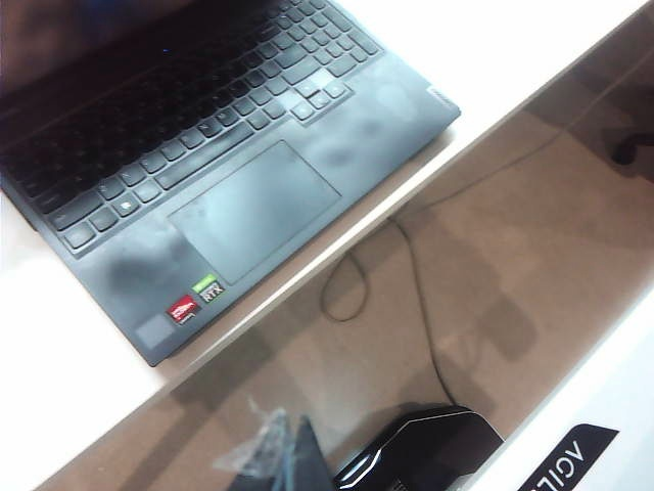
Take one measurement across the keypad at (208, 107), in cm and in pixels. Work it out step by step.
Actual size ~ 33.7 cm
Opposite edges: (33, 205), (354, 27)
Size in the image = sqrt((354 - 33)**2 + (205 - 27)**2) = 367 px
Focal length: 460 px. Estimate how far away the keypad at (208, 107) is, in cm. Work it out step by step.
Depth = focal length * actual size / size in the image = 460 * 33.7 / 367 = 42.2 cm
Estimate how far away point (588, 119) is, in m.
1.576
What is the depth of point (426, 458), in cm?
95.2
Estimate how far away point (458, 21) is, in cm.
53.5
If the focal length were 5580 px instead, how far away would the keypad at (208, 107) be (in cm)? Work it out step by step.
Depth = focal length * actual size / size in the image = 5580 * 33.7 / 367 = 512.4 cm
